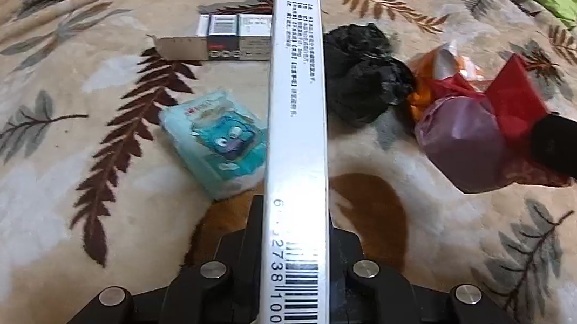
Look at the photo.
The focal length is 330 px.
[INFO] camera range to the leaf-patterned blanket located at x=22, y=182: 7 inches
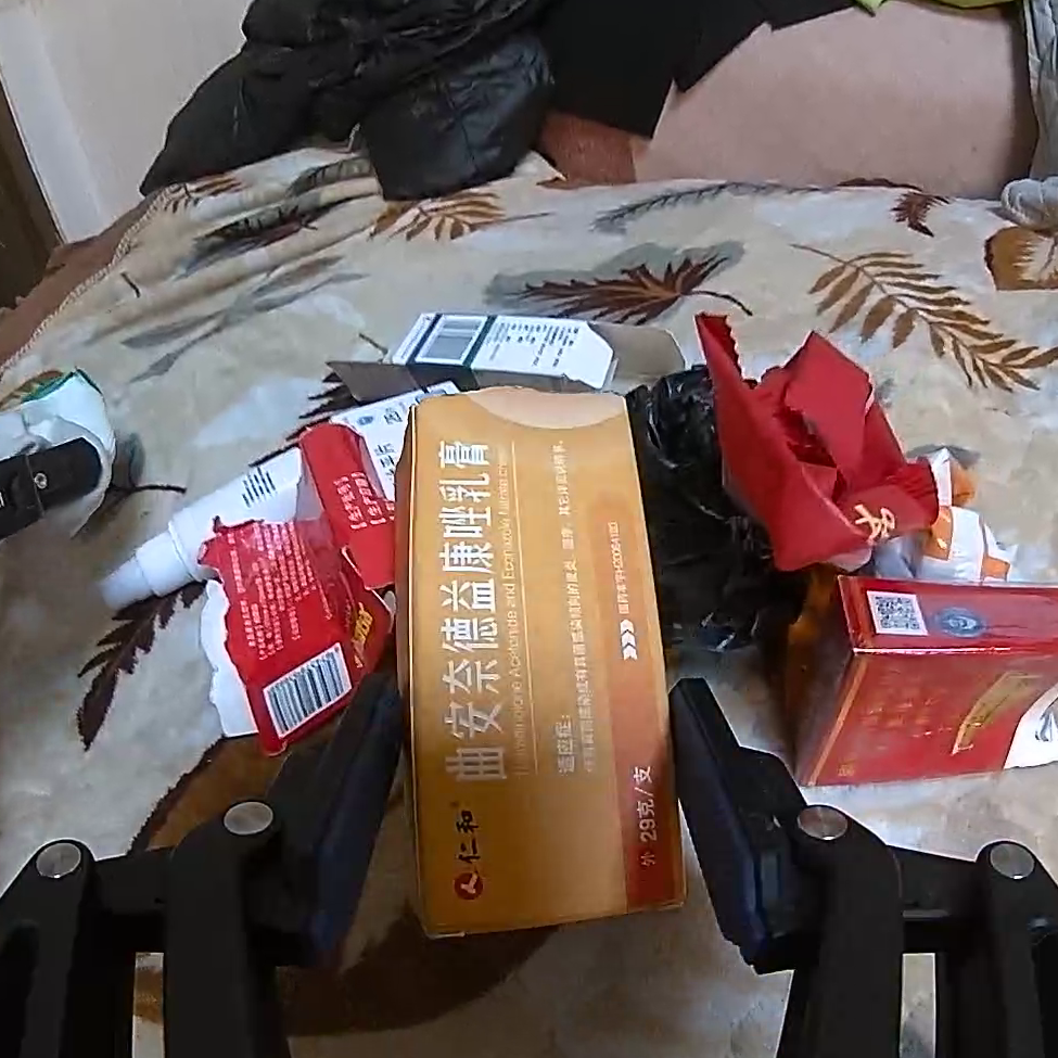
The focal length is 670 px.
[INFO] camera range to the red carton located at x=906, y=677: 5 inches
